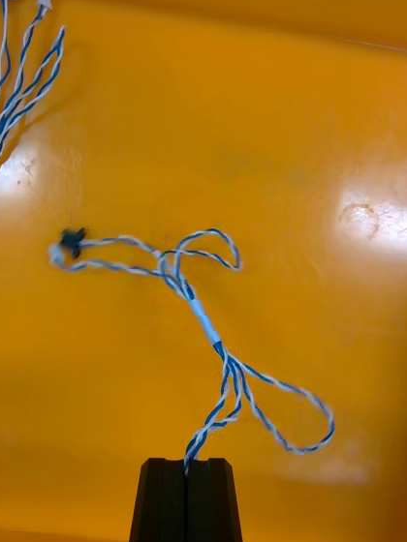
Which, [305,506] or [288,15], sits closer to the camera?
[288,15]

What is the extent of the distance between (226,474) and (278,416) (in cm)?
10.9

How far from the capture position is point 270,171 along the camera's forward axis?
0.612ft

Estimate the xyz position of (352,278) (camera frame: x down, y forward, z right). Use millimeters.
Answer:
(4, 193, 74)

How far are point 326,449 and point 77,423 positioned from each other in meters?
0.130

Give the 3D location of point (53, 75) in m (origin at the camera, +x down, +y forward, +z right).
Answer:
(-0.084, 0.164, -0.065)

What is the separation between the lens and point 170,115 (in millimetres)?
182

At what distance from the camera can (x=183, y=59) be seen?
18.0 cm

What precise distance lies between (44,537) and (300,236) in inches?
8.02

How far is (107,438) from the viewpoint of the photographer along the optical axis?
0.191 meters

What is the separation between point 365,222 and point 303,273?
3.9 centimetres

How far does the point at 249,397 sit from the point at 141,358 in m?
0.058

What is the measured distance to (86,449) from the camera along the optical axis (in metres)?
0.190

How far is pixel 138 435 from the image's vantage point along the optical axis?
192 millimetres

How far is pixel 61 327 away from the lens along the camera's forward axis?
0.185 metres

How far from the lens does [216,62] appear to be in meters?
0.181

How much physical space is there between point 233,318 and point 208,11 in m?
0.144

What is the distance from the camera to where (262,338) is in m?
0.193

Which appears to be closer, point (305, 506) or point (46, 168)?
point (46, 168)

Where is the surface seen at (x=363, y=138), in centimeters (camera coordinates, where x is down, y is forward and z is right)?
(-6.3, 18.8, 7.7)
